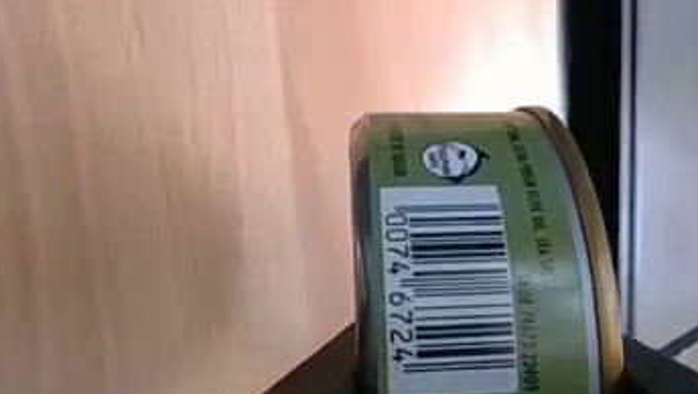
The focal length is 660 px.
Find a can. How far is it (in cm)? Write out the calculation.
Pixel: (487, 327)
Endpoints: (360, 355), (621, 350)
Size in the image = √((621 − 360)² + (355 − 350)²) = 261 px
Real size ≈ 3.3 cm
Distance from the camera = focal length × real size / size in the image = 660 × 3.3 / 261 = 8.3 cm
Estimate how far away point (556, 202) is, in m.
0.091
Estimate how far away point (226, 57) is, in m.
0.161
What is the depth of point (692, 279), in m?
2.337
